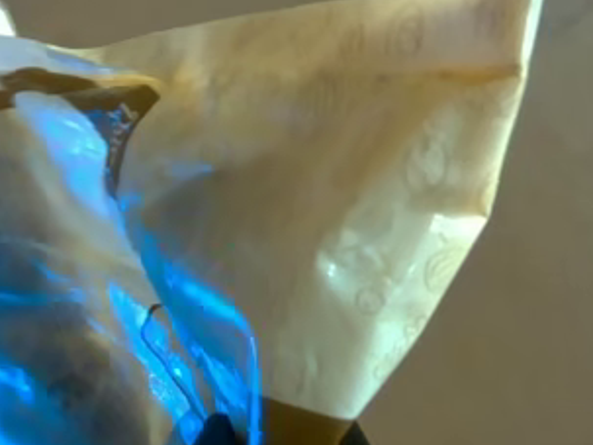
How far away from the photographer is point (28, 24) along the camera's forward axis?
0.17m

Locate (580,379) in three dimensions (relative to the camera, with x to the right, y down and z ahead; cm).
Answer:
(13.9, 7.6, 31.0)

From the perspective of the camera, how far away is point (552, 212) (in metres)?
0.25

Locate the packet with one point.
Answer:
[345,202]

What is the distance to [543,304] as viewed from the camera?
27.5 cm

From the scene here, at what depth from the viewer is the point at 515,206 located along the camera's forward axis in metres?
0.24

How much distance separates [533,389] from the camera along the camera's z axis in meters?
0.31

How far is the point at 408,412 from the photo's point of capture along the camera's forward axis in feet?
0.99

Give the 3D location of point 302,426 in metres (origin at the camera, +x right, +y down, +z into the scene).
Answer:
(0.001, 0.024, 0.075)

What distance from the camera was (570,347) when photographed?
0.29 metres

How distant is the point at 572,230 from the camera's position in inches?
9.98
